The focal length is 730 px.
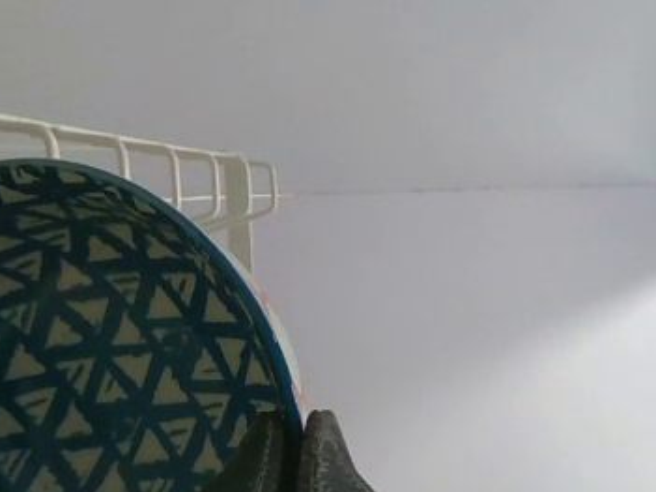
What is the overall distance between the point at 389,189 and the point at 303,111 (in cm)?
23.3

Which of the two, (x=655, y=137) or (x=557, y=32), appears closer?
(x=557, y=32)

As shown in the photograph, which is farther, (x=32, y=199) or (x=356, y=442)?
(x=356, y=442)

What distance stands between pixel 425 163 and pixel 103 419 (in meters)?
0.607

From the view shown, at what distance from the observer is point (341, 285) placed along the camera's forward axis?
757 mm

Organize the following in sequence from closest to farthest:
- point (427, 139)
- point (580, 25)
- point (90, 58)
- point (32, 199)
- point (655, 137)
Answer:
point (32, 199), point (90, 58), point (580, 25), point (427, 139), point (655, 137)

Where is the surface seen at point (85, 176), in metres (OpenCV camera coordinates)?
(-0.050, -0.014, 0.153)

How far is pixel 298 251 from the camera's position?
0.751 metres

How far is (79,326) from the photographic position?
17.9 centimetres

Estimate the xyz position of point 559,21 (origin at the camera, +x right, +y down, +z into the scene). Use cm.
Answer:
(16.5, -15.9, 52.5)

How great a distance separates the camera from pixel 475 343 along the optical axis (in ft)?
2.610

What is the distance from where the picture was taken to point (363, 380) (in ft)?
2.401

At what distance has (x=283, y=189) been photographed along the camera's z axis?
2.474 ft

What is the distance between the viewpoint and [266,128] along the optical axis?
0.618 m

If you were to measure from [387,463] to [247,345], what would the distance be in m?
0.583

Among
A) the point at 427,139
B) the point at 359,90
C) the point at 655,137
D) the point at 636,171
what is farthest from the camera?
the point at 636,171

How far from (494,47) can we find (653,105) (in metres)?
0.236

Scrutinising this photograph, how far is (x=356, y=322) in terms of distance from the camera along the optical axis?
750 mm

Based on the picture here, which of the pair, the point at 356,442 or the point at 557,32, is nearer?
the point at 557,32

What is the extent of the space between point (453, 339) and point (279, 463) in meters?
0.695

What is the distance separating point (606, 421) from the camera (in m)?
0.829

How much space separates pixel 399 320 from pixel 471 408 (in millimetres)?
123

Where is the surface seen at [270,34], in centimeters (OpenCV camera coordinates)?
(-3.8, -13.7, 48.7)
